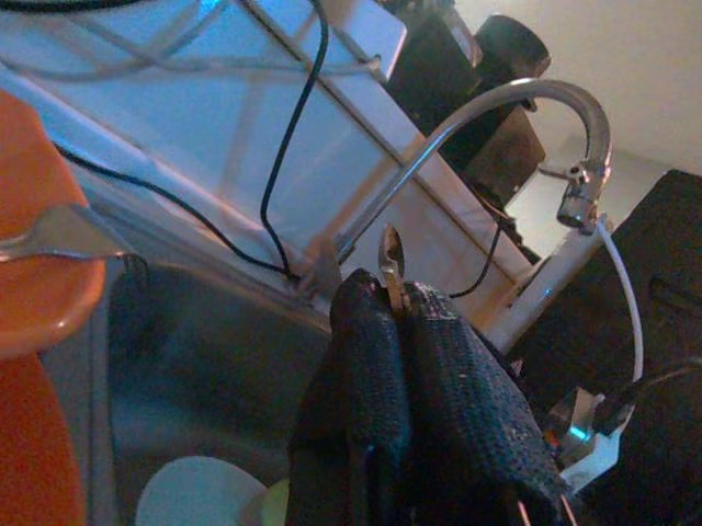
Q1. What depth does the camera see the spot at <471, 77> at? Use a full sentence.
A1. In camera coordinates, the spot at <471, 77> has a depth of 60.8 centimeters.

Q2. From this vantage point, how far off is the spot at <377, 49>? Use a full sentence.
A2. From where the picture was taken, the spot at <377, 49> is about 41.0 centimeters away.

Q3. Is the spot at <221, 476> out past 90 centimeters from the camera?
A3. no

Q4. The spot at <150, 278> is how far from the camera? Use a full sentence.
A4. From where the picture was taken, the spot at <150, 278> is about 34.6 centimeters away.

